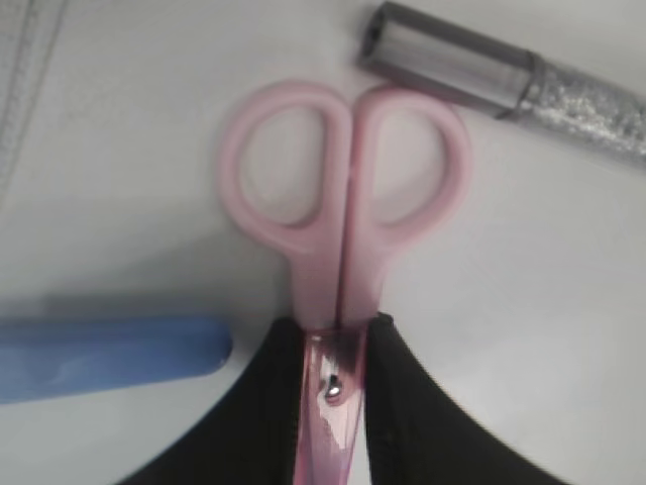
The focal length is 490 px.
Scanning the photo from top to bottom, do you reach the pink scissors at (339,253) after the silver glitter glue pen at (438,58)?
yes
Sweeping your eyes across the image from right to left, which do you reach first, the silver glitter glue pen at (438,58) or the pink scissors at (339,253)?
the silver glitter glue pen
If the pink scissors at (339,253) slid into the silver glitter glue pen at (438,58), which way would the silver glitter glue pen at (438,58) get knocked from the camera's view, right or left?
right
